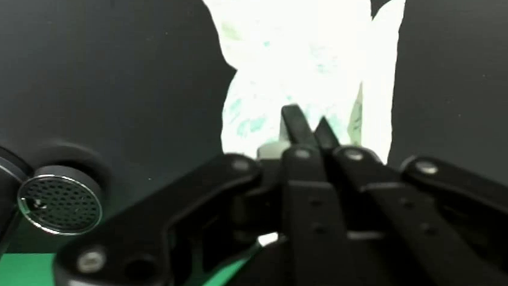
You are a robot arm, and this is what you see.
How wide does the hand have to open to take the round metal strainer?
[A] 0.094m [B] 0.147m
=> A
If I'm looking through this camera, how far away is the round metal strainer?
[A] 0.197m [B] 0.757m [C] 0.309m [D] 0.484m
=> D
